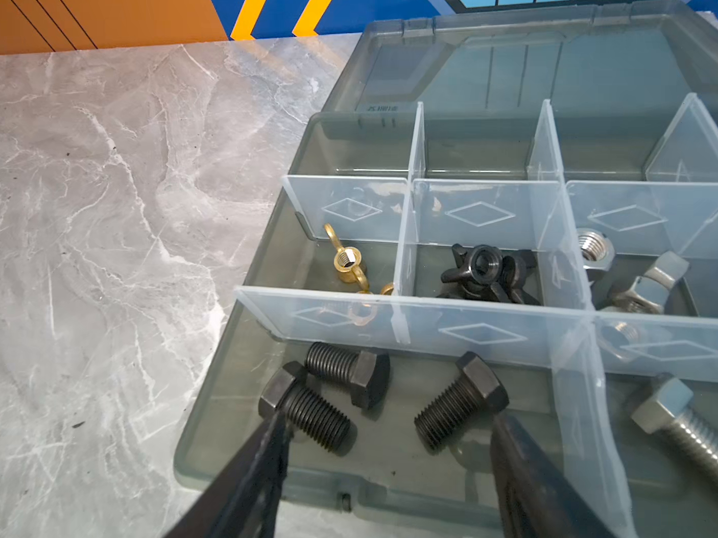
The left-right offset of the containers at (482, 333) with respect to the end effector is 4.1 cm right.
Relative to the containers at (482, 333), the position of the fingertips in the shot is lower.
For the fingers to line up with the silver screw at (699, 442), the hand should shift 12.1 cm right.
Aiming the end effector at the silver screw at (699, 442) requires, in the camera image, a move down.
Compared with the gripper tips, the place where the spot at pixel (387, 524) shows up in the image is lower.
